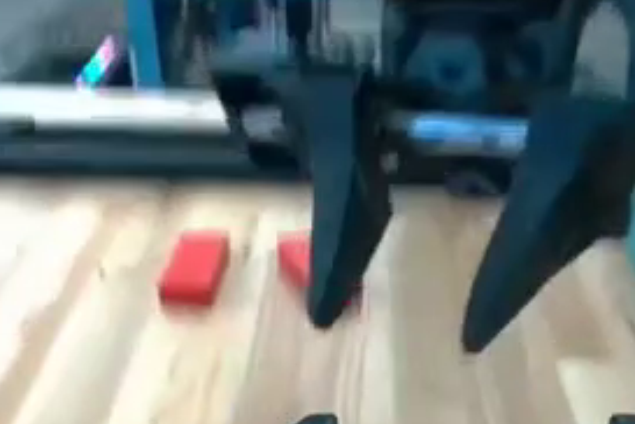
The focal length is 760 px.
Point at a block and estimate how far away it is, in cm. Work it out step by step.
Position in the image: (191, 276)
Endpoints: (163, 269), (224, 269)
Apparent size = 224 − 163 = 61 px
Physical size ≈ 3.4 cm
Depth = focal length × physical size / apparent size = 760 × 3.4 / 61 = 42.4 cm
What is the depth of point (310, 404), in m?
0.367
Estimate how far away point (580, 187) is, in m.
0.219
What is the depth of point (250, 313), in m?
0.428
